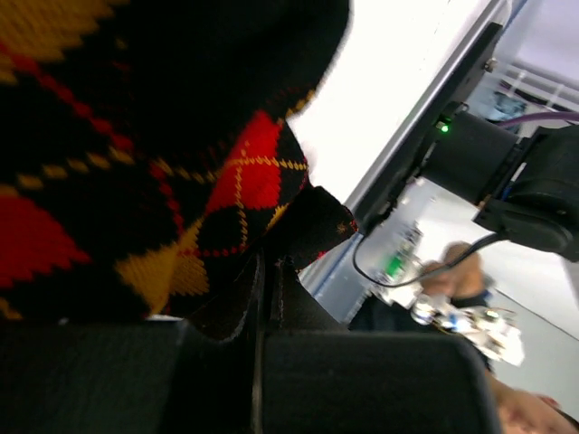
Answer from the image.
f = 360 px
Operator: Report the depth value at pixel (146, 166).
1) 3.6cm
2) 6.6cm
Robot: 2
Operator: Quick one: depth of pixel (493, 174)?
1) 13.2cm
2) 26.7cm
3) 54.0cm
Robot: 2
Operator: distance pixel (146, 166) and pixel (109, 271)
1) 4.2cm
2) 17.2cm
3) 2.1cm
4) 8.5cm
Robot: 3
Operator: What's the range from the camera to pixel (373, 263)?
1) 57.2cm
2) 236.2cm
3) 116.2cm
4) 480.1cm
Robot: 1
